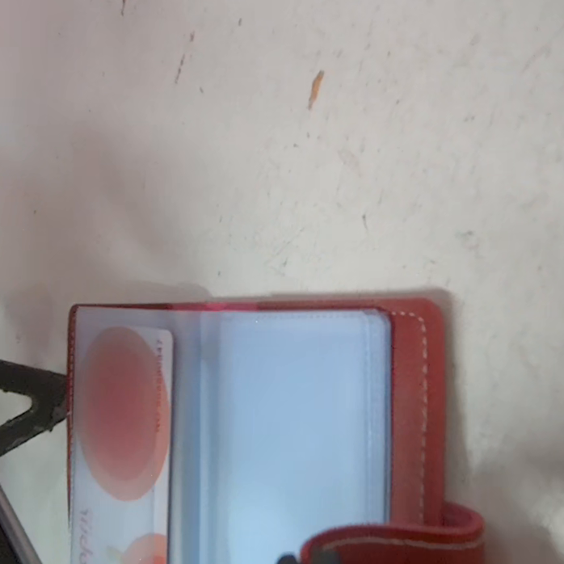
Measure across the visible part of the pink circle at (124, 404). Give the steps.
Physical size ≈ 5.3 cm
Endpoints: (113, 496), (134, 331)
Size in pixels = √((134 − 113)² + (496 − 331)²) = 166 px
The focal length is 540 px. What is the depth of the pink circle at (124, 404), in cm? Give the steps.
Depth = focal length × physical size / size in pixels = 540 × 5.3 / 166 = 17.2 cm
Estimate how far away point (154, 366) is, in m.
0.17
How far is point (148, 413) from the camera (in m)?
0.17
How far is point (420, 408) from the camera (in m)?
0.12
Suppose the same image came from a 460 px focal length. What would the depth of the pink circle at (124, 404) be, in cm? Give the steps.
Depth = focal length × physical size / size in pixels = 460 × 5.3 / 166 = 14.7 cm
